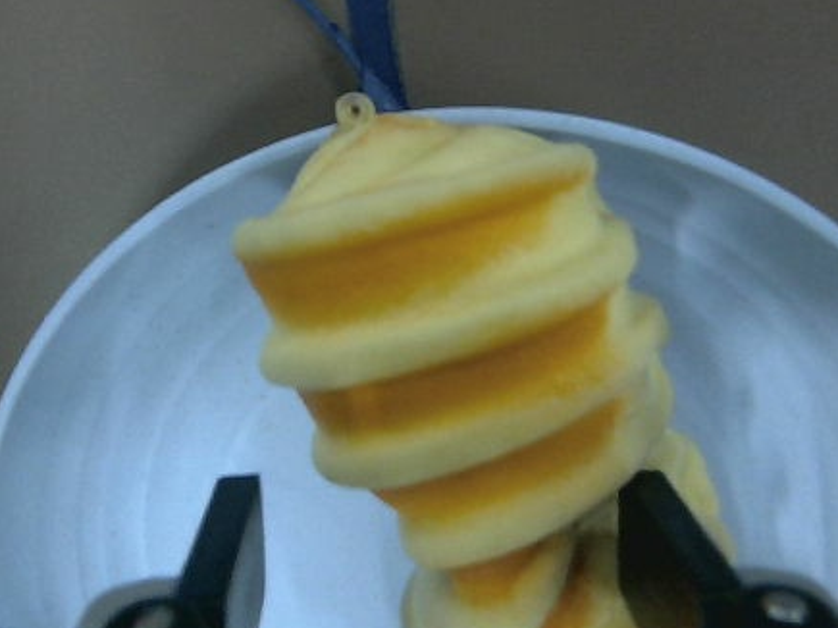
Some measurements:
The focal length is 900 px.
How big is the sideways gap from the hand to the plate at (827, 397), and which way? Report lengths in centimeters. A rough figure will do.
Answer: right by 8 cm
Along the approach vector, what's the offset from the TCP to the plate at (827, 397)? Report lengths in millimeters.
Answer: approximately 14 mm
